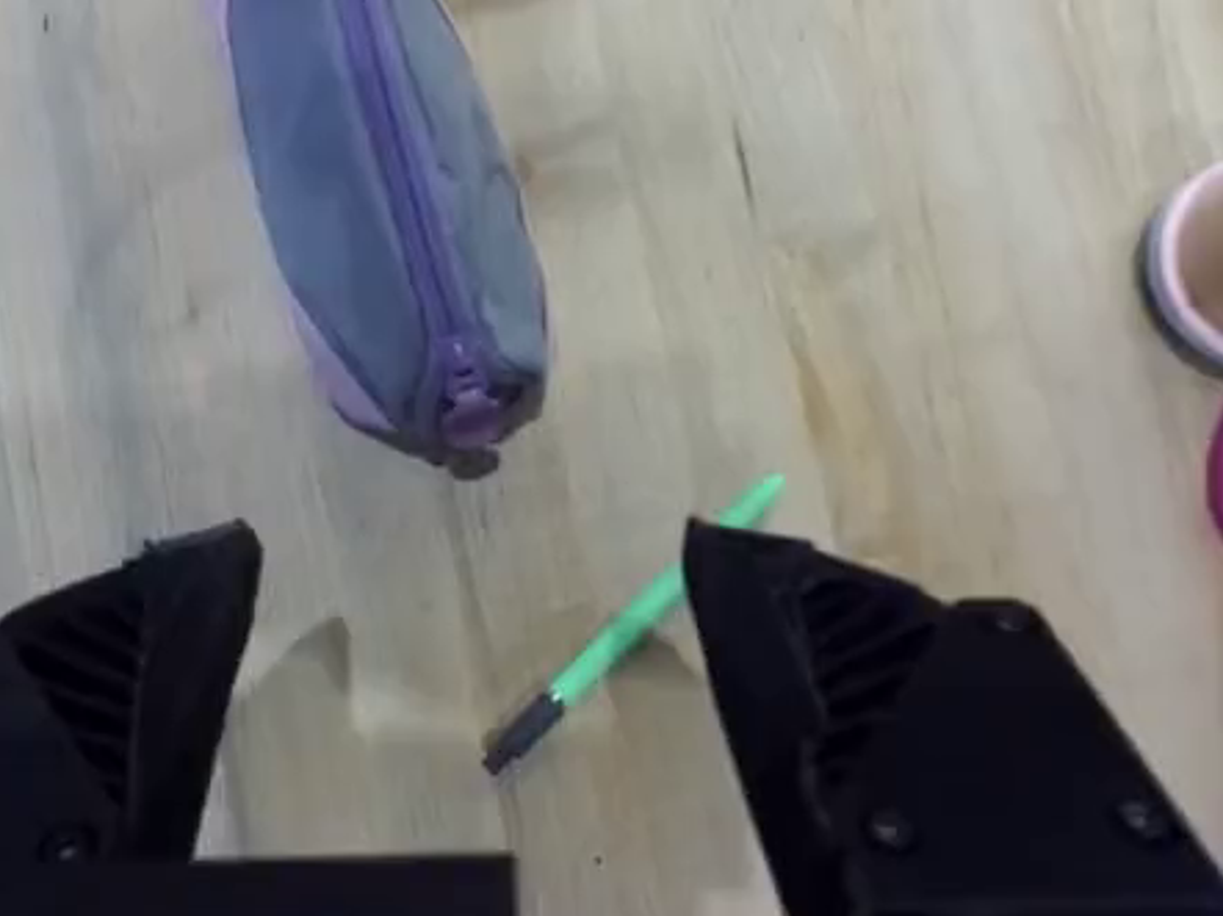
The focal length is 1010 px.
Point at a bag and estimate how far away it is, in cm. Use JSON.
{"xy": [388, 192], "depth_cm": 27.9}
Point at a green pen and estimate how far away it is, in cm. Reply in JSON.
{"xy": [574, 684], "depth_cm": 33.7}
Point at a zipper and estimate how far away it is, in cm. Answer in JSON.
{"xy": [469, 413], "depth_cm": 30.4}
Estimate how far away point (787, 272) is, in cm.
37.5
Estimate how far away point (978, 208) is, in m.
0.38
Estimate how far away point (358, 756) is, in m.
0.34
